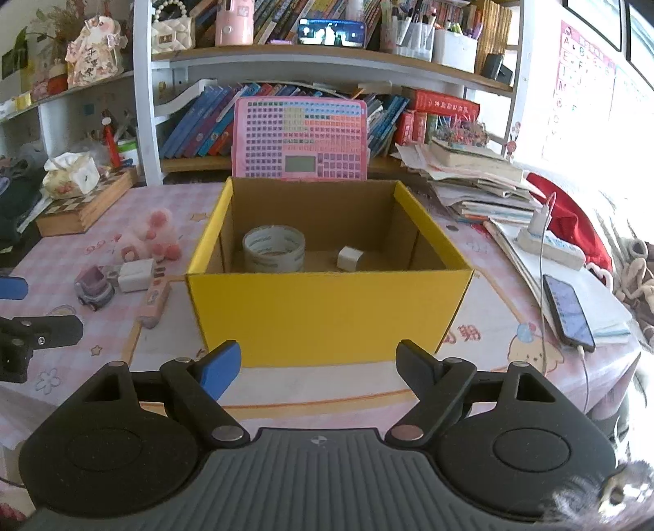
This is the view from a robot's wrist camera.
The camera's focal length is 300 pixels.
Does pixel 451,45 lie farther from the camera than pixel 253,264?
Yes
Tell me which of pixel 78,204 and the dark phone seen at 568,313 is more distant from the lens. If it isn't there, say 'not visible'.
Pixel 78,204
How far apart, point to point, are pixel 393,81 and pixel 439,93 in inches?
About 6.2 in
If you measured straight from pixel 222,238 to the small white cube seen at 352,258 with a ruler, what would you get in inches? If it isn't there, say 'not visible'.
About 6.8 in
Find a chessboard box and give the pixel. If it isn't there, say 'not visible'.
not visible
